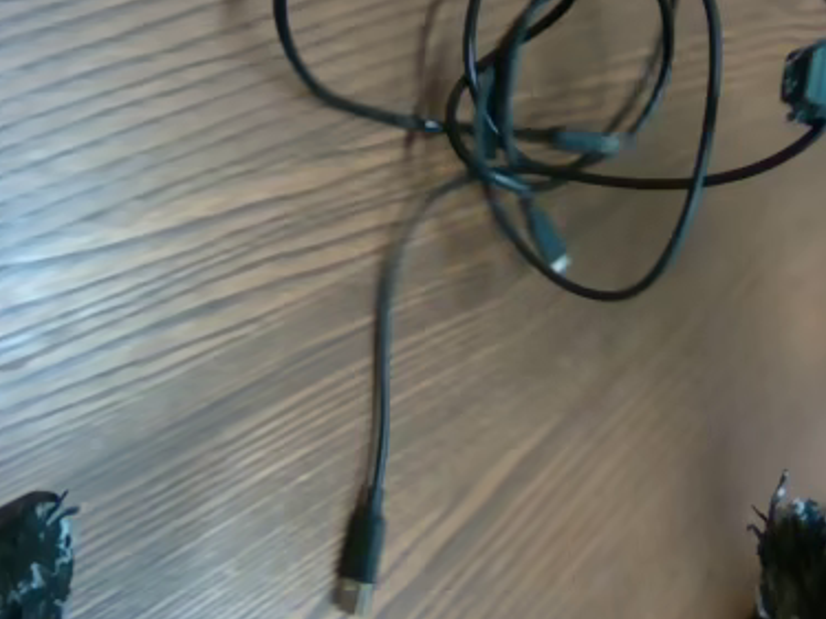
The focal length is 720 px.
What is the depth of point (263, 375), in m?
0.275
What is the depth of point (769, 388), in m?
0.501
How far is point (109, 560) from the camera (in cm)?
23.8
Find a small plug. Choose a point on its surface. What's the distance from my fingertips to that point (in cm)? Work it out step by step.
Where the fingertips would meet: at (419, 536), depth ≈ 9.5 cm
Small plug: at (360, 565), depth ≈ 29.4 cm
Forward = object depth - fingertip depth = 29.4 - 9.5 = 19.9 cm
Right of the fingertips ≈ -2.7 cm
Down from the fingertips ≈ 8.2 cm
Distance = sqrt(forward^2 + right^2 + down^2) = sqrt(19.9^2 + (-2.7)^2 + 8.2^2) = 21.7 cm
